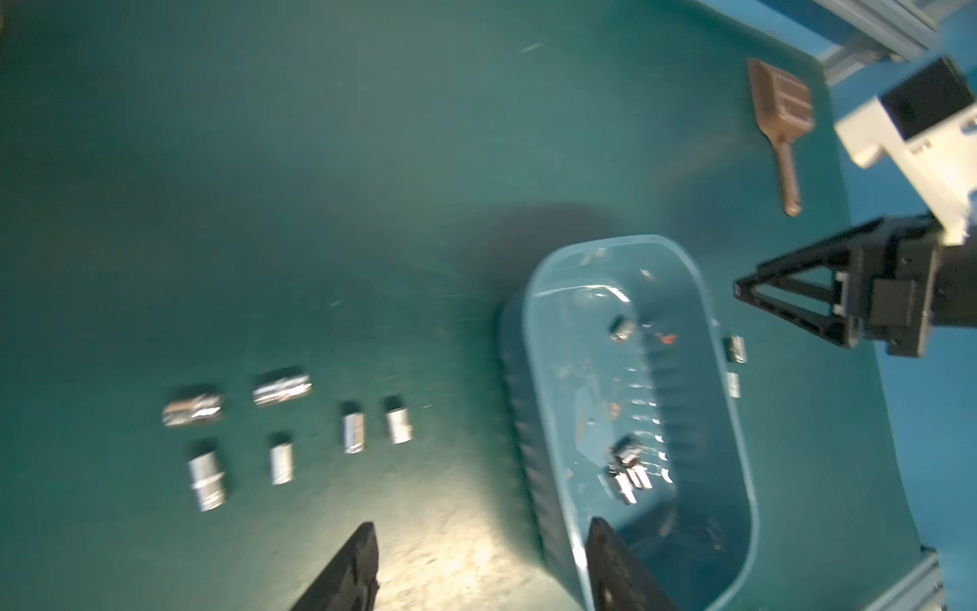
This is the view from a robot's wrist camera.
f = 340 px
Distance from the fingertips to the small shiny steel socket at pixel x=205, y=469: 6 inches.
